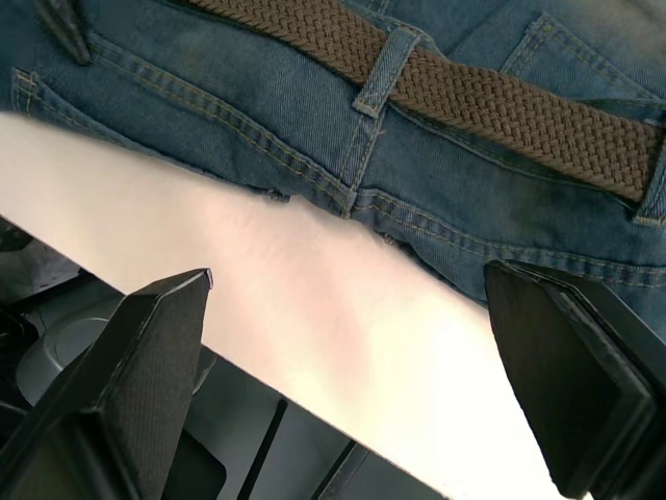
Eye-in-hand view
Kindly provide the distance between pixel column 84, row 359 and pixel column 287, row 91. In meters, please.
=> Estimated: 0.129 m.
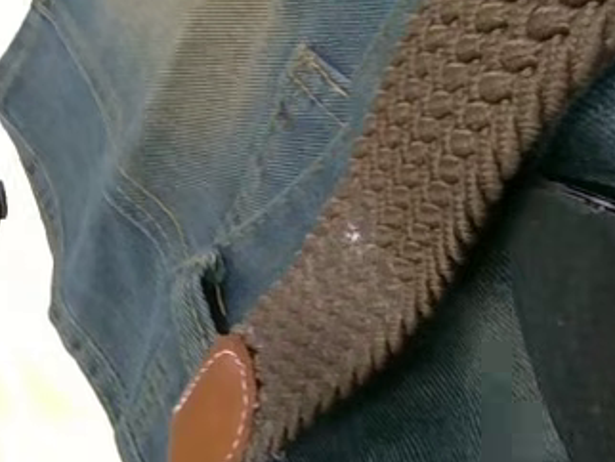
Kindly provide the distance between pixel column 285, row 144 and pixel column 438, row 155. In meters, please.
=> Estimated: 0.070 m.
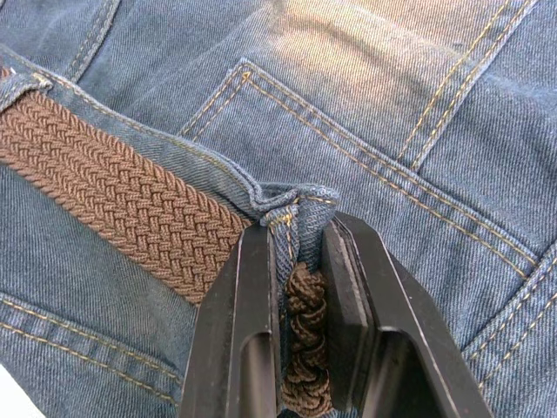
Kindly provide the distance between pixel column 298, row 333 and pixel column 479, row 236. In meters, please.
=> Estimated: 0.072 m.
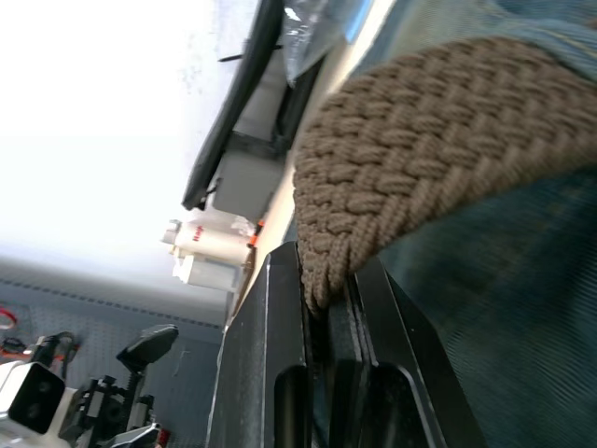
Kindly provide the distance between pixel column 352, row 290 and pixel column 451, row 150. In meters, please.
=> Estimated: 0.030 m.
